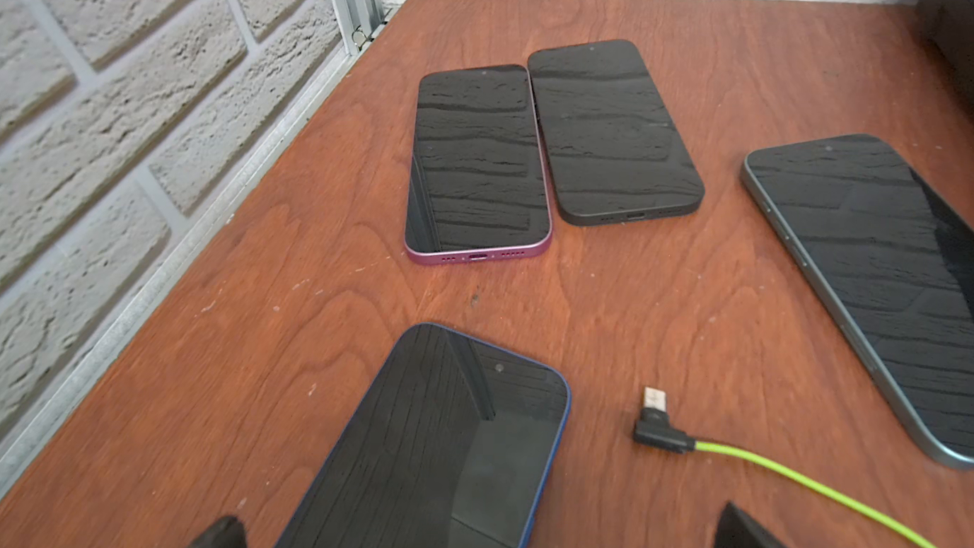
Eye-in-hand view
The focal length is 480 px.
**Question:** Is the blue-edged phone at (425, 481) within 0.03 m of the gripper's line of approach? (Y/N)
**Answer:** N

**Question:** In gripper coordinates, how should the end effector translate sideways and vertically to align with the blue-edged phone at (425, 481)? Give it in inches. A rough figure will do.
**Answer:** left: 1 and down: 2

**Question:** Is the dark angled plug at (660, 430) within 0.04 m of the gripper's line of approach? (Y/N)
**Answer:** N

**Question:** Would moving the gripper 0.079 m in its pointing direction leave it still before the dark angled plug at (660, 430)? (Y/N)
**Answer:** N

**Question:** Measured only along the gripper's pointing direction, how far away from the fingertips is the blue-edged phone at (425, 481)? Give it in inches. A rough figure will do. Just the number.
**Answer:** 2

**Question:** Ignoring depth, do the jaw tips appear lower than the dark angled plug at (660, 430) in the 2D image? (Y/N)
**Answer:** Y

